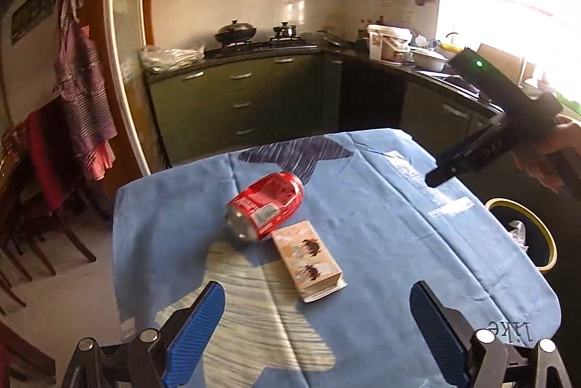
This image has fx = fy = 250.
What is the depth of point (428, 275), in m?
0.31
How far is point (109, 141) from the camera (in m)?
0.87
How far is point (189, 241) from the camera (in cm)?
33.9
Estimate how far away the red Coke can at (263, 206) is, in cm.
35.7
